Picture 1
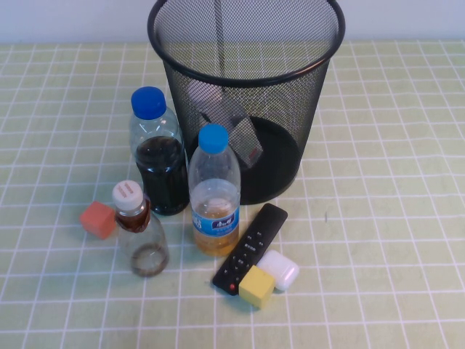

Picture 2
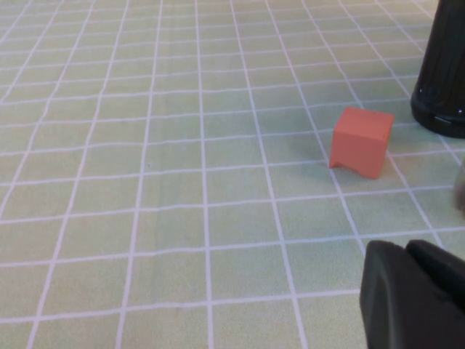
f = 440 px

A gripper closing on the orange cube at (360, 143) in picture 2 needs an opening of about 37 mm.
